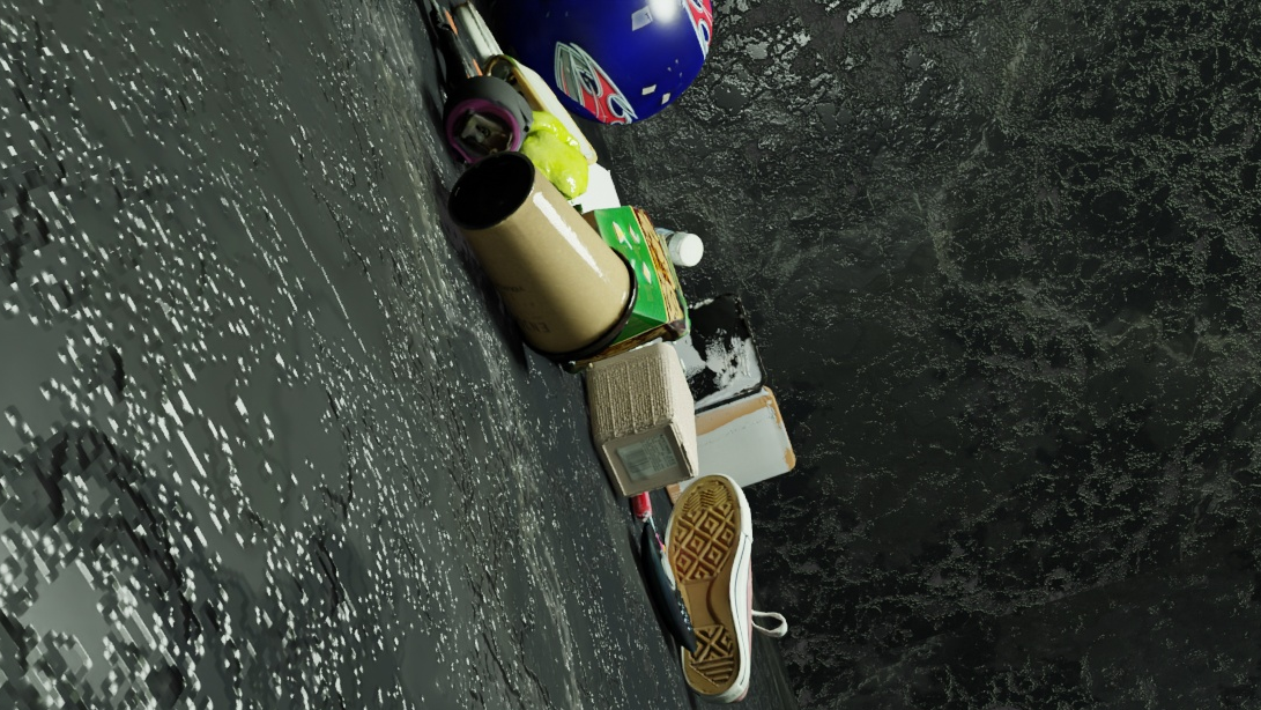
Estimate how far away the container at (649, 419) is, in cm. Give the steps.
Opposite edges: (623, 352), (665, 487)
True span across the line of sight ~ 12.9 cm
Span in the image = sqrt((665 - 623)**2 + (487 - 352)**2) = 141 px
Focal length ~ 1060 px
Depth = focal length * true span / span in the image = 1060 * 12.9 / 141 = 97.0 cm
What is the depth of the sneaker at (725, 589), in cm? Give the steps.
Opposite edges: (709, 475), (741, 699)
True span across the line of sight ~ 23.2 cm
Span in the image = sqrt((741 - 709)**2 + (699 - 475)**2) = 226 px
Depth = focal length * true span / span in the image = 1060 * 23.2 / 226 = 108.8 cm
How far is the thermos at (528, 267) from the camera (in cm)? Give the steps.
Opposite edges: (483, 158), (596, 344)
True span across the line of sight ~ 14.3 cm
Span in the image = sqrt((596 - 483)**2 + (344 - 158)**2) = 218 px
Depth = focal length * true span / span in the image = 1060 * 14.3 / 218 = 69.5 cm
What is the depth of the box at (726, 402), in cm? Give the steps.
Opposite edges: (694, 304), (754, 483)
True span across the line of sight ~ 24.6 cm
Span in the image = sqrt((754 - 694)**2 + (483 - 304)**2) = 189 px
Depth = focal length * true span / span in the image = 1060 * 24.6 / 189 = 138.0 cm
